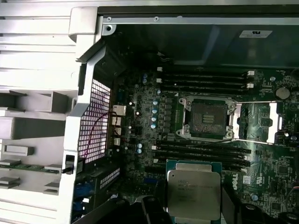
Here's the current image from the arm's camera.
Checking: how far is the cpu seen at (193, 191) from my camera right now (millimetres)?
around 138 millimetres

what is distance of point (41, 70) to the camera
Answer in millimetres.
around 376 millimetres

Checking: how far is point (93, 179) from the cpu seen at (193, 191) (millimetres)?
around 131 millimetres

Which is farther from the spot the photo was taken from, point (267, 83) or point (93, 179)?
point (267, 83)

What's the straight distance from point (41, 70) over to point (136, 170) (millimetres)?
around 279 millimetres

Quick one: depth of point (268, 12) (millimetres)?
around 163 millimetres

